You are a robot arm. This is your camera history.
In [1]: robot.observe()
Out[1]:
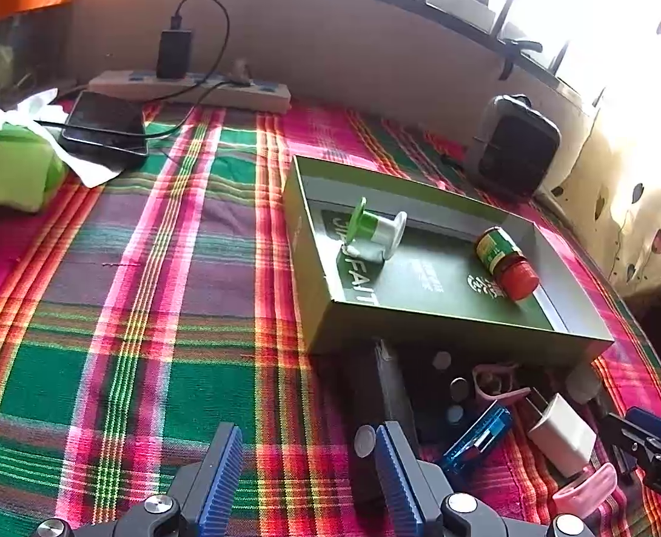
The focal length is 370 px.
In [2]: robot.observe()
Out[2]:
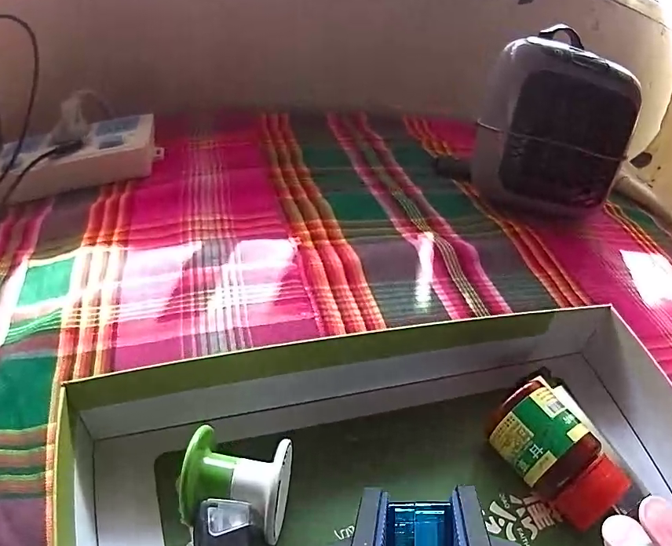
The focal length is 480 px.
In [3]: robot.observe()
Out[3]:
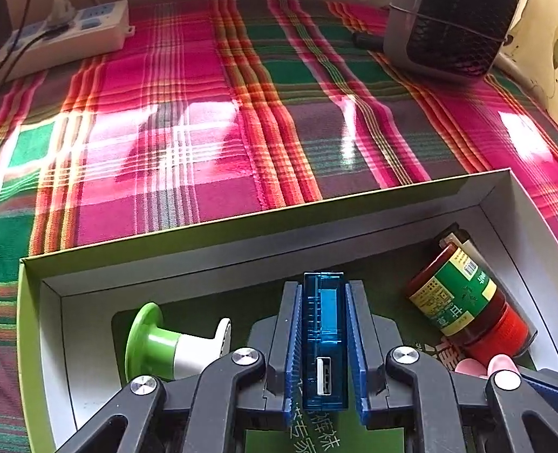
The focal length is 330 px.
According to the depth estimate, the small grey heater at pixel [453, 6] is 20.4 cm from the camera.
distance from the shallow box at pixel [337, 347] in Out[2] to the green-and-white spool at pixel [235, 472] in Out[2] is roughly 6.1 cm
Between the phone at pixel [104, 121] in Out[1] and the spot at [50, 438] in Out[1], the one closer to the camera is the spot at [50, 438] in Out[1].
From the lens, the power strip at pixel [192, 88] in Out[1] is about 39.3 cm away.
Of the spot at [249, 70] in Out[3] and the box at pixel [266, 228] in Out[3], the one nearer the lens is the box at pixel [266, 228] in Out[3].
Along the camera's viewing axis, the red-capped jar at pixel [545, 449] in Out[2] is 15.3 cm out.
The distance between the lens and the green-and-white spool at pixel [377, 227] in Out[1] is 23.7 cm.
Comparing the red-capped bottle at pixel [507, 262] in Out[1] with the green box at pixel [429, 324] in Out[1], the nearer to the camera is the green box.
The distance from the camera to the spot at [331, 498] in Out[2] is 15.9 cm.
